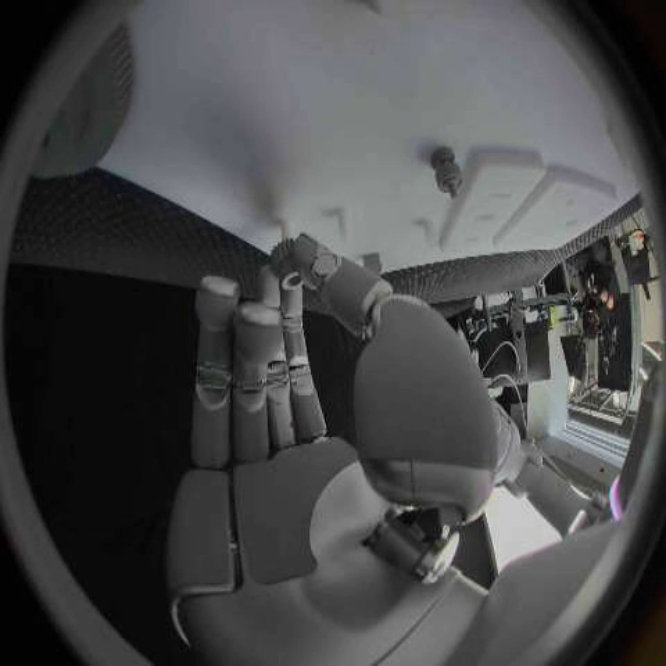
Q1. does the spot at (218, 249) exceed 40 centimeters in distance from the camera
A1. Nope.

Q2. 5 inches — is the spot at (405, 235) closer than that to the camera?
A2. Nope.

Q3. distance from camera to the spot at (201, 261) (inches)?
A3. About 6.1 inches.

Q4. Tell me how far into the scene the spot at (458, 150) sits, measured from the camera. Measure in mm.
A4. About 64 millimeters.

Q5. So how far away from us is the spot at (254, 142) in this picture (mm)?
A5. About 61 millimeters.

